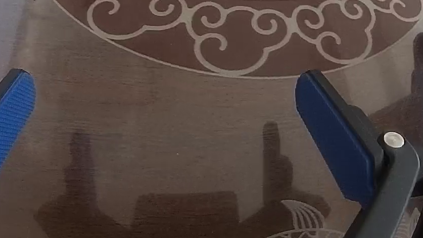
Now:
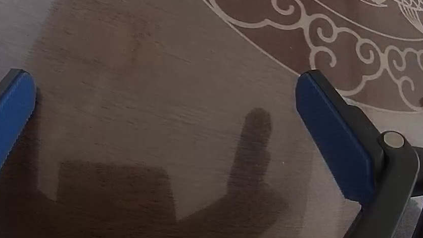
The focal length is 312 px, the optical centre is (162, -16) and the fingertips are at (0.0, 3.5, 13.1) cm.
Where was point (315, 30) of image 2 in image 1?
[199, 20]
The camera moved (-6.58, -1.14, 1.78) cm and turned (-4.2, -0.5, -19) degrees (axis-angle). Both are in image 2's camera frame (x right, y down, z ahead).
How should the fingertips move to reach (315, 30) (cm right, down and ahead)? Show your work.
In image 1: (199, 20)
Lens distortion: too large to triangulate
Depth by eye: about 15.2 cm
Right of the camera: about 8.2 cm
Down from the camera: about 2.5 cm
Offset = (right, down, depth) - fingertips = (8.2, 2.5, 15.2) - (0.0, 3.5, 13.1) = (8.2, -1.0, 2.1) cm
Would the fingertips close on that exact spot? no
